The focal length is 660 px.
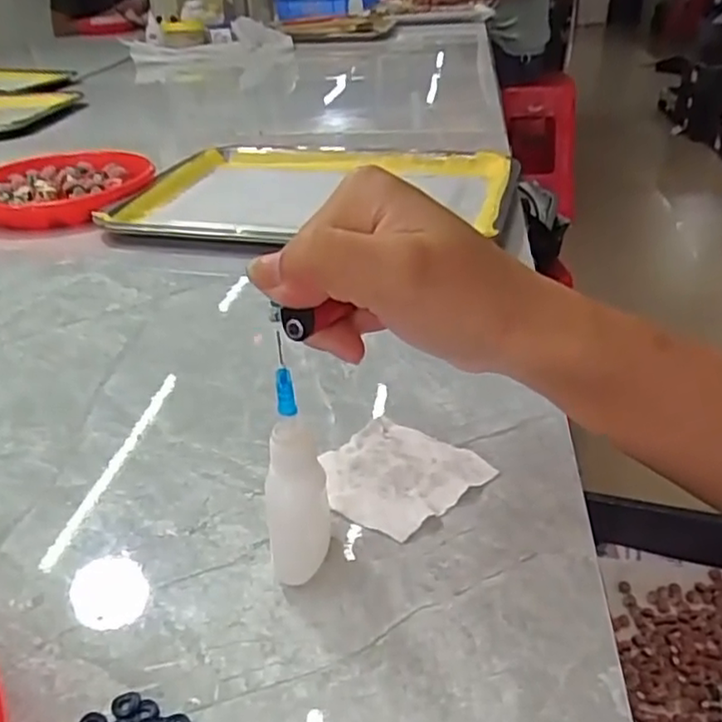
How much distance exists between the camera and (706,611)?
1146 millimetres

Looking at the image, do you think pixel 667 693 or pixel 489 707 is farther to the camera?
pixel 667 693

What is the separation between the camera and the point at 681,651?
42.11 inches

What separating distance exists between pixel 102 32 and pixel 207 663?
2.195 m

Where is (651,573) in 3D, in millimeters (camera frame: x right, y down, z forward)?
(537, 393, 1206)

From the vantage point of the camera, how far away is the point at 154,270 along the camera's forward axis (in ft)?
1.698

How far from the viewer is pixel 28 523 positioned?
0.923 feet

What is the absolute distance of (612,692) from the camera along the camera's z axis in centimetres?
20.9

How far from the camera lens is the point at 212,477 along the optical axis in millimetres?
304

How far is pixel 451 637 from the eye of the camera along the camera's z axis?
227 millimetres

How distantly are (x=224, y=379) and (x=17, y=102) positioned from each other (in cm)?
93.3

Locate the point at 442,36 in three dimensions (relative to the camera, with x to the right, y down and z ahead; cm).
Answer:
(22.6, -89.5, 188.5)

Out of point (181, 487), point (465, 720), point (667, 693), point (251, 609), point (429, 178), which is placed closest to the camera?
point (465, 720)

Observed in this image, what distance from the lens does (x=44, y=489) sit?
302mm

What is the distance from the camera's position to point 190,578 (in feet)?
0.830

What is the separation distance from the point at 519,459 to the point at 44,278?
0.389 meters

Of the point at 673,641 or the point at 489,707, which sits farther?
the point at 673,641

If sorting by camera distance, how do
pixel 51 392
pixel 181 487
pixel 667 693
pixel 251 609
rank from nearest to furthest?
1. pixel 251 609
2. pixel 181 487
3. pixel 51 392
4. pixel 667 693

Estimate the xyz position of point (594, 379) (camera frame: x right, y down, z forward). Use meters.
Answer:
(0.086, 0.007, 0.243)

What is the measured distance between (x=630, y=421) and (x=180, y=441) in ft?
0.686

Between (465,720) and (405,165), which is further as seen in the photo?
(405,165)

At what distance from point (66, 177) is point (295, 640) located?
58.6cm

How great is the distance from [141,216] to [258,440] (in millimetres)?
364
